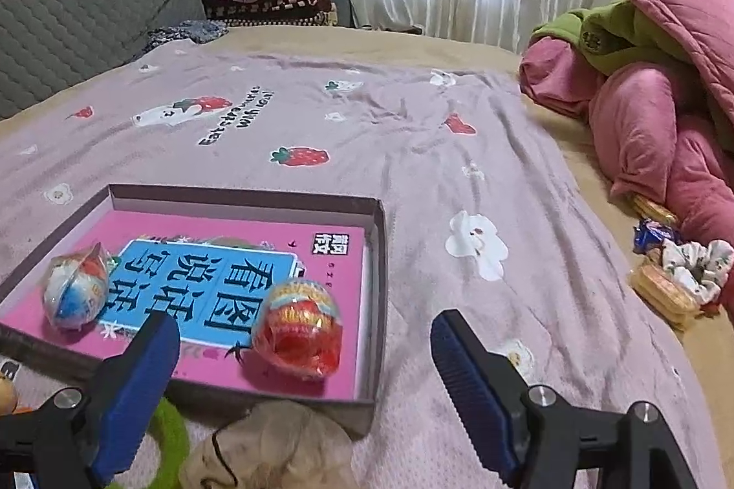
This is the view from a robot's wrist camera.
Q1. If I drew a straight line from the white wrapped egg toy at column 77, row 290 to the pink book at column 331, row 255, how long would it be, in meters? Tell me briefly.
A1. roughly 0.211 metres

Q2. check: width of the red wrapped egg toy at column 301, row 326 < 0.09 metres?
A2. yes

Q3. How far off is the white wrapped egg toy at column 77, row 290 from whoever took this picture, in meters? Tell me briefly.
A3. I'd estimate 0.243 metres.

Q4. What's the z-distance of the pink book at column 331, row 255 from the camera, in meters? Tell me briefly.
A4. Depth: 0.346 metres.

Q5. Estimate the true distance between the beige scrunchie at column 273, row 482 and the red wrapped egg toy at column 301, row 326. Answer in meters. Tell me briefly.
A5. That's roughly 0.090 metres.

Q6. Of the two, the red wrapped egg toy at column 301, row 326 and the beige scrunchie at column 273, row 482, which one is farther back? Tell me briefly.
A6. It would be the red wrapped egg toy.

